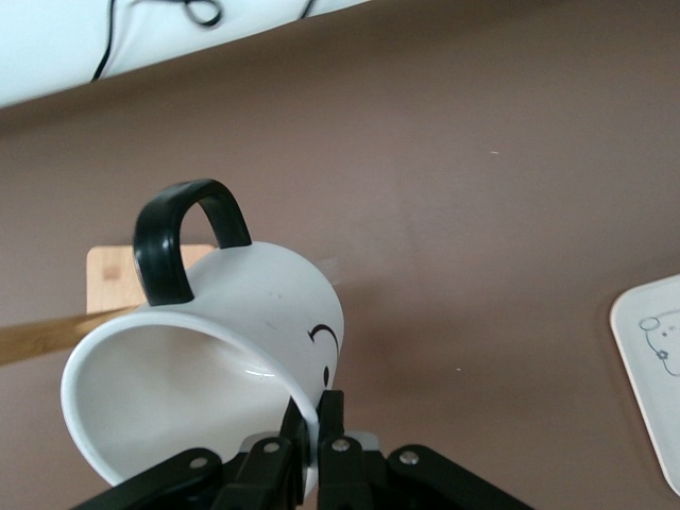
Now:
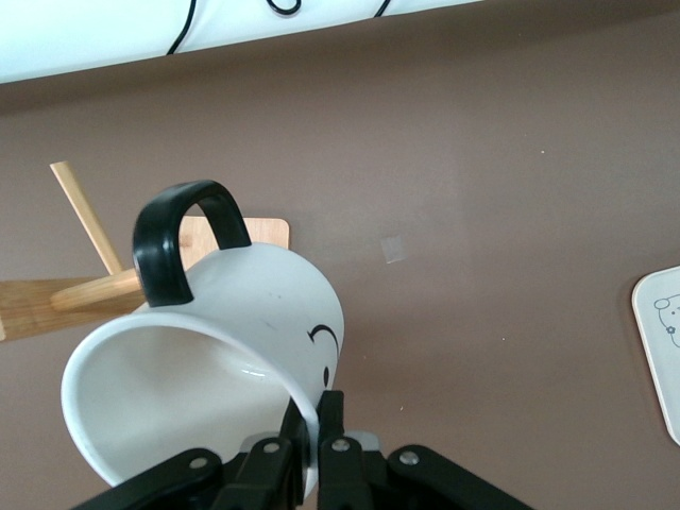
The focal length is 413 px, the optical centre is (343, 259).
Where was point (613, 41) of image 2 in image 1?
[573, 19]
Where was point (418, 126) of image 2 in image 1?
[351, 134]
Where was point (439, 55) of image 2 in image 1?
[372, 54]
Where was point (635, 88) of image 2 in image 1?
[603, 70]
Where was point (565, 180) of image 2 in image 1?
[523, 182]
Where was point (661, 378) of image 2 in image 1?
[652, 413]
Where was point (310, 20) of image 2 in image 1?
[235, 29]
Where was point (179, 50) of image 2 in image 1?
[104, 74]
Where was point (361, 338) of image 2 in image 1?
hidden
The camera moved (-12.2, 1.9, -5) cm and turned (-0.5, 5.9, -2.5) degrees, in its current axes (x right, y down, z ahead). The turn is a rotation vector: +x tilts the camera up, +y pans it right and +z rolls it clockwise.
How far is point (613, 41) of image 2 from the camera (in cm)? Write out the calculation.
Same point in image 1: (573, 19)
Lens distortion: small
With the camera's turn undone = (573, 19) rotated by (0.5, -5.9, 2.5) degrees = (531, 35)
Shift in x = 531 − 613 = -82 px
Pixels from centre = 531 − 343 = 188 px
Depth = (focal length × move right − pixels from centre × move ahead) ÷ shift = (413 × (-12.2) − 188 × (-5)) ÷ (-82) = (-5038.6 − (-940)) ÷ (-82) = -4098.6 ÷ (-82) = 50.0 cm
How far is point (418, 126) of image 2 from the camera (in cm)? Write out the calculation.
Same point in image 1: (351, 134)
Lens distortion: small
With the camera's turn undone = (351, 134) rotated by (0.5, -5.9, 2.5) degrees = (314, 129)
Shift in x = 314 − 418 = -104 px
Pixels from centre = 314 − 343 = -29 px
Depth = (focal length × move right − pixels from centre × move ahead) ÷ shift = (413 × (-12.2) − (-29) × (-5)) ÷ (-104) = (-5038.6 − 145) ÷ (-104) = -5183.6 ÷ (-104) = 49.8 cm
